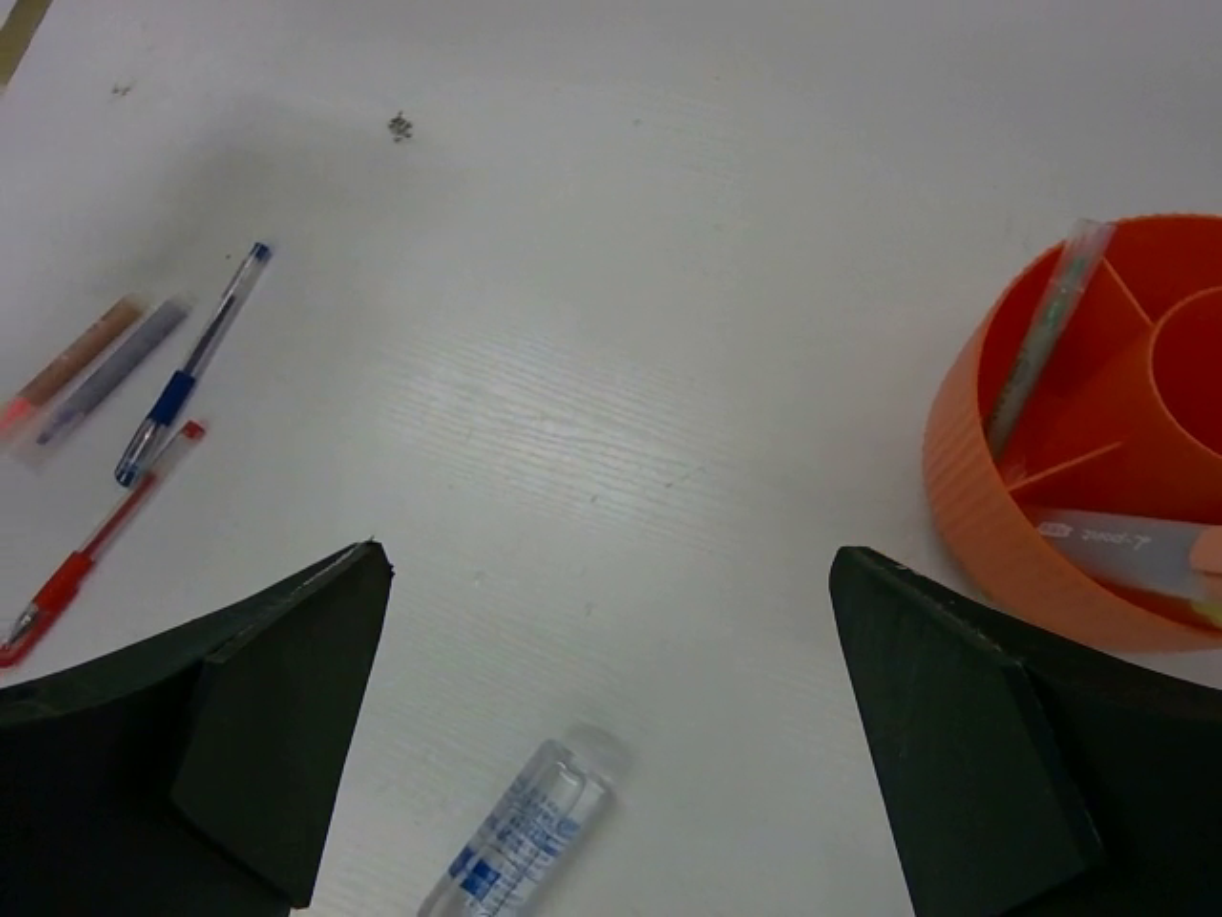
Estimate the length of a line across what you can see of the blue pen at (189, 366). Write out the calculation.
Actual size ≈ 14.8 cm
Opposite edges: (122, 484), (261, 243)
Apparent size = sqrt((261 - 122)^2 + (484 - 243)^2) = 278 px
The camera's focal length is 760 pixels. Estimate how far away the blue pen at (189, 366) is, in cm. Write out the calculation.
Depth = focal length * actual size / apparent size = 760 * 14.8 / 278 = 40.5 cm
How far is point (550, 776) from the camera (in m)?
0.29
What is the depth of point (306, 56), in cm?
46.3
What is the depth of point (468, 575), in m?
0.35
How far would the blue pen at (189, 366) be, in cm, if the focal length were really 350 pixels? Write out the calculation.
Depth = focal length * actual size / apparent size = 350 * 14.8 / 278 = 18.6 cm
